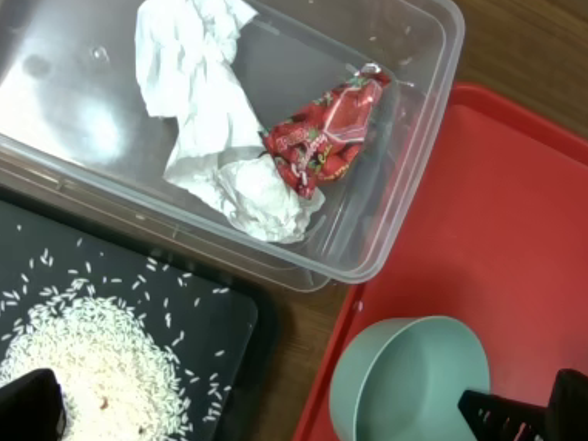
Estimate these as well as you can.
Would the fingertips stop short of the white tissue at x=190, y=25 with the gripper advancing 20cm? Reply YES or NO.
YES
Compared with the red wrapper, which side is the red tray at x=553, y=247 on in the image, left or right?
Right
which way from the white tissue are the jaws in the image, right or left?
Right
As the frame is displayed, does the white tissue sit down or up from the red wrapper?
Up
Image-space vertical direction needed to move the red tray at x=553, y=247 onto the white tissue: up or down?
Up
